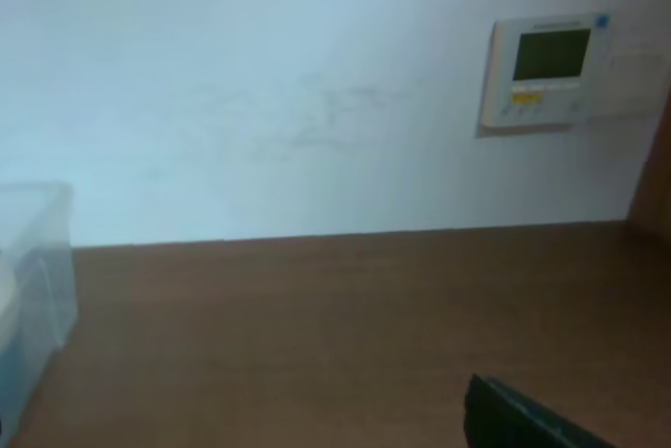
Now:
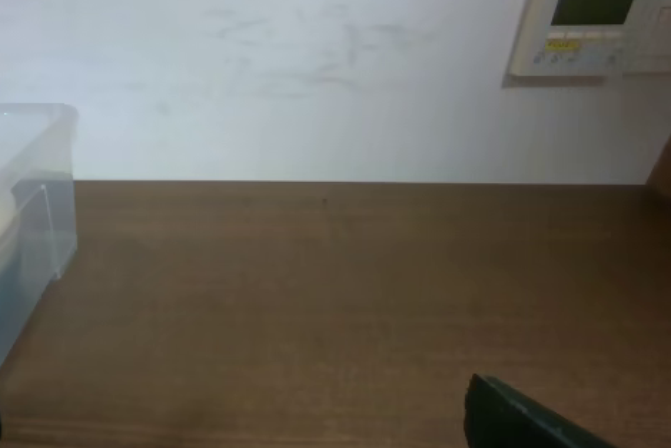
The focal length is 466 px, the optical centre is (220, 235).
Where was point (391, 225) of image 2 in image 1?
[383, 276]
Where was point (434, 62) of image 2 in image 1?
[409, 119]
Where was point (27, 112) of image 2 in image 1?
[27, 191]
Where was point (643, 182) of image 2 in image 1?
[623, 217]
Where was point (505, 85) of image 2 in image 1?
[479, 135]
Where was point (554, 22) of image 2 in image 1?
[515, 77]
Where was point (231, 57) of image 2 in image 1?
[218, 126]
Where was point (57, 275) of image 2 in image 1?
[60, 346]
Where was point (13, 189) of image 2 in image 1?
[15, 269]
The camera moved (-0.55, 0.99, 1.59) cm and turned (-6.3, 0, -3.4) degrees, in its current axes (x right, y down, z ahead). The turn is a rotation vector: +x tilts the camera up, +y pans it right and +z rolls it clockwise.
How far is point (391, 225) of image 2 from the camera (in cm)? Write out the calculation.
Same point in image 1: (383, 276)
Lens distortion: small
Corrected for the turn = (383, 276) rotated by (6.3, 0, 3.4) degrees = (381, 234)
Parallax in x = 381 - 391 = -10 px
Pixels from centre = 381 - 220 = 161 px
Depth = (focal length × move right - pixels from centre × move ahead) / parallax = (466 × (-0.55) - 161 × 1.59) / (-10) = (-256.3 - 255.99) / (-10) = -512.29 / (-10) = 51.2 cm
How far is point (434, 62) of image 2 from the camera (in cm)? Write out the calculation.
Same point in image 1: (409, 119)
Lens distortion: small
Corrected for the turn = (409, 119) rotated by (6.3, 0, 3.4) degrees = (424, 75)
Parallax in y = 75 - 62 = 13 px
Pixels from centre = 75 - 235 = -160 px
Depth = (focal length × move down - pixels from centre × move ahead) / parallax = (466 × 0.99 - (-160) × 1.59) / 13 = (461.34 - (-254.4)) / 13 = 715.74 / 13 = 55.1 cm
